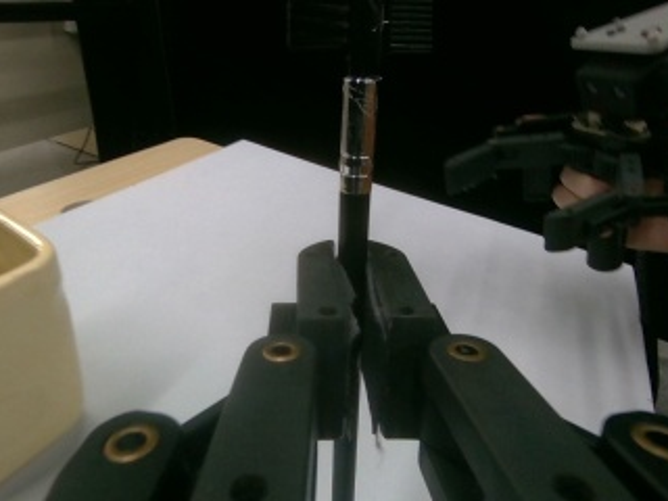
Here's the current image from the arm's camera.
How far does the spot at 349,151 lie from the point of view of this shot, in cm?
9.1 cm
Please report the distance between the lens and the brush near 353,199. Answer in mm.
93 mm
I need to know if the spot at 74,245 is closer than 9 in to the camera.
nope
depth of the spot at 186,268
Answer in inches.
14.5 in
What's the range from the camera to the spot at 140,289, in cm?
33.7 cm
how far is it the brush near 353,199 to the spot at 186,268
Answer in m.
0.303 m
